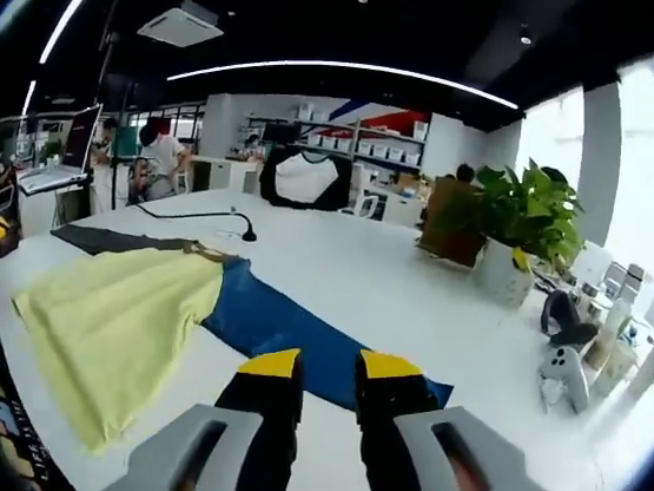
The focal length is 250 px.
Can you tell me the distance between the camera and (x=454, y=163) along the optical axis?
4.370 m

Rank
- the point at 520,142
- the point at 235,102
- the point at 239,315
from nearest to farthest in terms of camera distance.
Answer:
1. the point at 239,315
2. the point at 520,142
3. the point at 235,102

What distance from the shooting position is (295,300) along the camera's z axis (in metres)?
0.395

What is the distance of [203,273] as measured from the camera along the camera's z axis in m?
0.395

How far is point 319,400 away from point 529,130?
14.152 ft

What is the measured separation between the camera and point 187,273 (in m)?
0.379

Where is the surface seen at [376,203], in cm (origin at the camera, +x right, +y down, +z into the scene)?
(55.6, -47.0, 273.7)

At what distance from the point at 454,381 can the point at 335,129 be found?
545.7cm

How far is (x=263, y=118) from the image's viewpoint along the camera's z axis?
17.780ft

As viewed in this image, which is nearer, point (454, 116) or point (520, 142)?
point (520, 142)

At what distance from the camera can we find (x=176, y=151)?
207.8cm

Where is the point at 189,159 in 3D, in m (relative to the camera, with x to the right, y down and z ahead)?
(-1.465, -0.895, 2.234)

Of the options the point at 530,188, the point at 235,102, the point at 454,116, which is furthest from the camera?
the point at 235,102

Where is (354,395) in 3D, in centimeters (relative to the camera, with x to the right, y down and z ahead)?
(2.8, 15.9, 22.7)

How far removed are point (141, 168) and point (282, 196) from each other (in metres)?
1.876

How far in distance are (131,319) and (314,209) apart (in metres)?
0.928

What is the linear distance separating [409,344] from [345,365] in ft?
0.361

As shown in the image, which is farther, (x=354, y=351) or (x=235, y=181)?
(x=235, y=181)

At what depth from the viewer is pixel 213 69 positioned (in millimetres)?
3921

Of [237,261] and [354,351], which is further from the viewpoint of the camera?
[237,261]

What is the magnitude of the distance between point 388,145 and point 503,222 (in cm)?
471.2

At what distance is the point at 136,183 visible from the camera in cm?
190.5

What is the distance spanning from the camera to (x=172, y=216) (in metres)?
0.645
